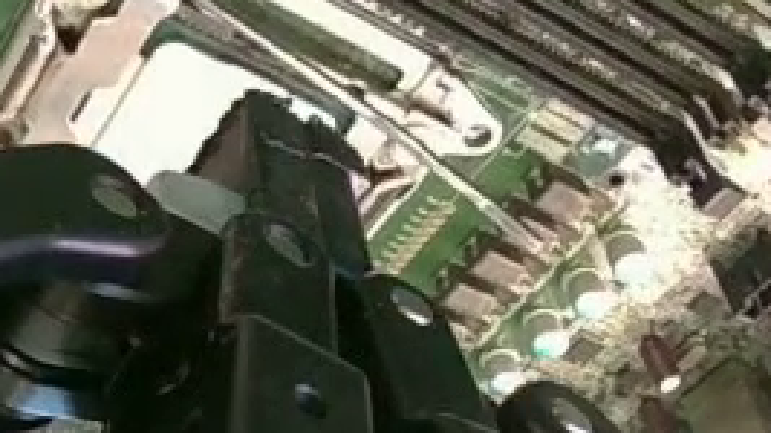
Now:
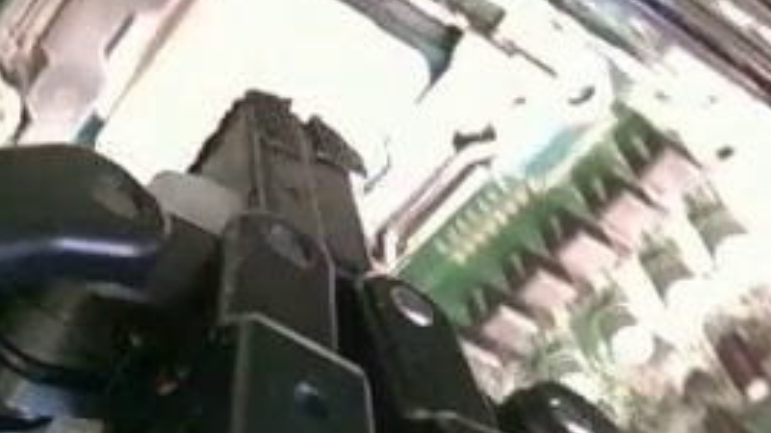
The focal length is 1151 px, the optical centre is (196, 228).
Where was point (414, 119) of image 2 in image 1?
hidden
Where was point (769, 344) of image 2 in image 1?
[686, 343]
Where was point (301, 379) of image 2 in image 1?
on the gripper
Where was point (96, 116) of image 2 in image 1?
hidden
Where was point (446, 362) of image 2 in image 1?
on the gripper
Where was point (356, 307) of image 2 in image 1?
on the gripper
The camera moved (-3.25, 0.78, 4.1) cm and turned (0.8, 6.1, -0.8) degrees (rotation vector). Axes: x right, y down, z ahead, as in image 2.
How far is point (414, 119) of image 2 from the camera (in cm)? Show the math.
In image 1: hidden, so can't triangulate
Depth by eye ≈ 18.4 cm
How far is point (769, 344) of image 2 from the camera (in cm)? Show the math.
In image 1: (686, 343)
Lens distortion: small
With the camera's turn undone = (686, 343) rotated by (-0.8, -6.1, 0.8) degrees = (546, 360)
Disparity in x = 546 - 769 = -223 px
Pixels from centre = 546 - 196 = 350 px
Depth = (focal length * move right - pixels from centre * move ahead) / disparity = (1151 * (-3.25) - 350 * 4.1) / (-223) = (-3740.75 - 1435) / (-223) = -5175.75 / (-223) = 23.2 cm
